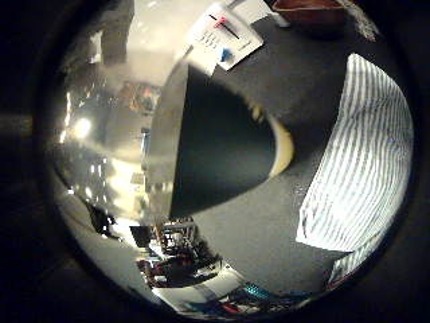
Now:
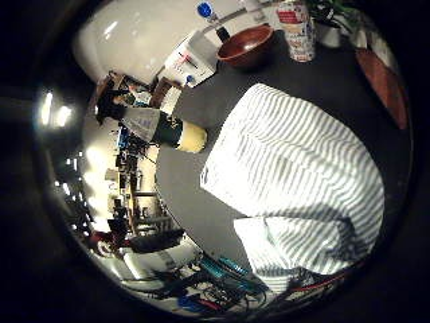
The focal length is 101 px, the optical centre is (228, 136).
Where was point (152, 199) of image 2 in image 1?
hidden
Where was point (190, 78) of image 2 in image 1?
[226, 54]
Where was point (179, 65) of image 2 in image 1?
[210, 33]
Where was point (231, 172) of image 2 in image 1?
[357, 205]
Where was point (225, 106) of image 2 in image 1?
[312, 83]
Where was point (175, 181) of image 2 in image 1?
[219, 211]
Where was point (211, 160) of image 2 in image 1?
[320, 191]
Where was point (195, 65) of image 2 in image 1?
[234, 32]
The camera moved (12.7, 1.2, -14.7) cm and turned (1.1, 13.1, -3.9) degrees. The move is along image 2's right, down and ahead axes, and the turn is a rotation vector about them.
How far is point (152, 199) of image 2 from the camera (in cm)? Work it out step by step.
Match in image 1: hidden, so can't triangulate
Depth ≈ 186.0 cm
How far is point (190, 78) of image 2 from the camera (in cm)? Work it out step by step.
Match in image 1: (226, 54)
Lens distortion: too large to triangulate
Depth ≈ 39.9 cm
